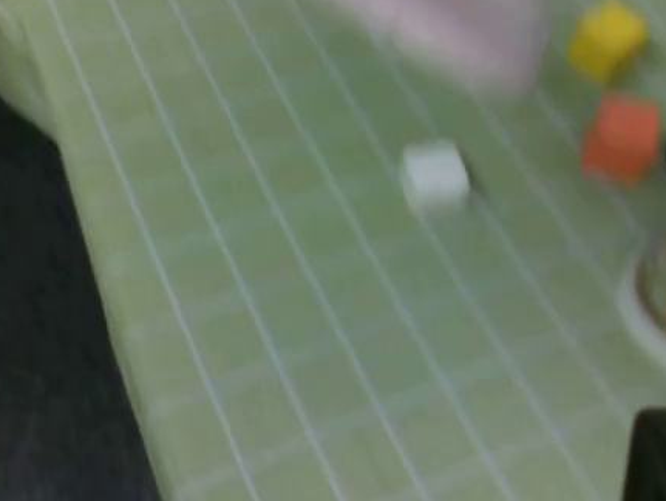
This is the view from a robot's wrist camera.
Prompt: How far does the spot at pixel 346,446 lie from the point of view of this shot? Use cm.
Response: 48.7 cm

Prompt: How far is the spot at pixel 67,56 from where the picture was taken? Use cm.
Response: 62.4 cm

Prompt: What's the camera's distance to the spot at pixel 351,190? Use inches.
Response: 22.5 in

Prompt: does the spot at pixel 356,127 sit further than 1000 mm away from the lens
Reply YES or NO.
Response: NO

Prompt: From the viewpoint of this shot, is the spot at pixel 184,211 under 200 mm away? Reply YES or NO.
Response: NO

